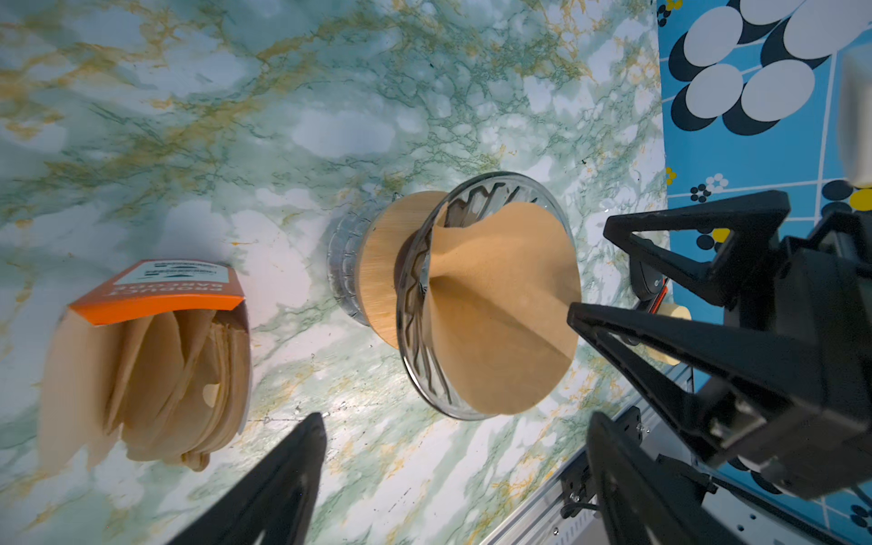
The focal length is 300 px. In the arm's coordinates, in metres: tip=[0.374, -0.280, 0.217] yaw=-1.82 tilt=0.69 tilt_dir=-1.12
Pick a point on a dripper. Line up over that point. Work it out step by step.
Dripper: at (413, 331)
Where the gripper would land: (325, 307)
Gap right in the image ≈ 0.002 m
Gap up in the image ≈ 0.022 m (as if seen from straight overhead; perspective puts the point's pixel below the landing spot)
Image right, in the arm's axes = (cos(yaw), sin(yaw)) = (cos(-1.82), sin(-1.82)) = (-0.247, -0.969)
Image up, in the arm's axes = (-sin(yaw), cos(yaw)) = (0.969, -0.247)
Move = gap right × image right + gap up × image up = 0.002 × (-0.247, -0.969) + 0.022 × (0.969, -0.247) = (0.021, -0.007) m
Goal = tip + move = (0.374, -0.280) + (0.021, -0.007) = (0.395, -0.287) m
Length of the move = √(0.021² + (-0.007)²) = 0.022 m
Lined up before the move (within 0.02 m)? 0.022 ≥ 0.02, so no
